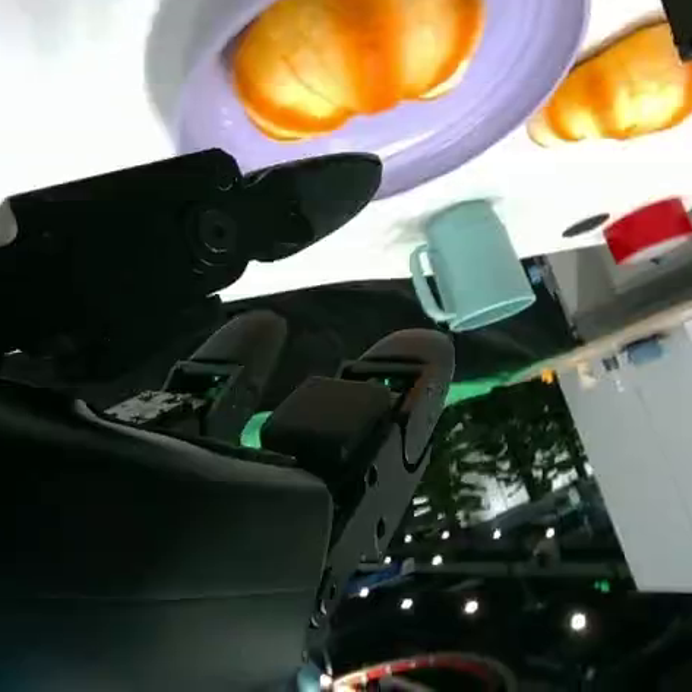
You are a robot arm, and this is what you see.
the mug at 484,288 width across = 8.7 centimetres.
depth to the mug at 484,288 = 46.2 centimetres.
